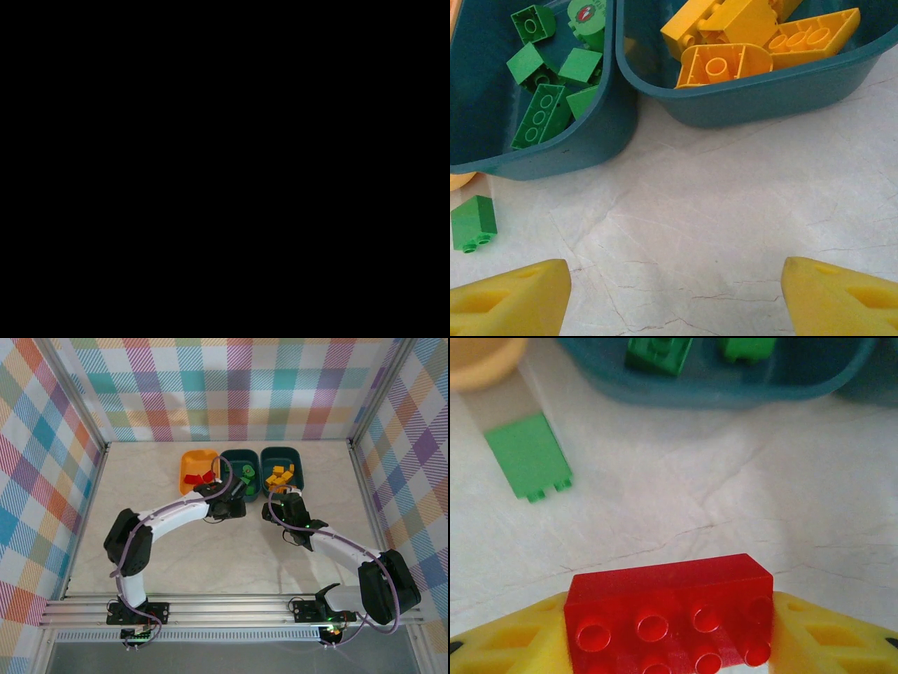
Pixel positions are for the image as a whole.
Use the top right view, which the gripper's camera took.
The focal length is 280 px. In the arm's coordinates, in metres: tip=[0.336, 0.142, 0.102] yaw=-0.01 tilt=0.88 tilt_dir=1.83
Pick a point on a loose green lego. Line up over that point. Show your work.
Loose green lego: pixel (473, 222)
Where the gripper would land: (719, 274)
Error right in the image ≈ -0.206 m
Error up in the image ≈ 0.044 m
Image right, in the arm's axes = (cos(yaw), sin(yaw)) = (cos(-0.01), sin(-0.01)) = (1.000, -0.010)
Image up, in the arm's axes = (-sin(yaw), cos(yaw)) = (0.010, 1.000)
Move = error right * image right + error up * image up = -0.206 * (1.000, -0.010) + 0.044 * (0.010, 1.000) = (-0.206, 0.046) m
New position = tip + move = (0.336, 0.142) + (-0.206, 0.046) = (0.130, 0.188) m
Distance to move = sqrt((-0.206)^2 + 0.046^2) = 0.211 m
Lined up to begin with (within 0.02 m)? 0.211 >= 0.02, so no
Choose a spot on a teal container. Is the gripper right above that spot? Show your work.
Teal container: pixel (765, 98)
Where the gripper would land: (719, 274)
Error right in the image ≈ 0.040 m
Error up in the image ≈ 0.090 m
Image right, in the arm's axes = (cos(yaw), sin(yaw)) = (cos(-0.01), sin(-0.01)) = (1.000, -0.010)
Image up, in the arm's axes = (-sin(yaw), cos(yaw)) = (0.010, 1.000)
Move = error right * image right + error up * image up = 0.040 * (1.000, -0.010) + 0.090 * (0.010, 1.000) = (0.041, 0.090) m
New position = tip + move = (0.336, 0.142) + (0.041, 0.090) = (0.377, 0.232) m
Distance to move = sqrt(0.041^2 + 0.090^2) = 0.099 m
Lined up (within 0.02 m)? 0.099 >= 0.02, so no
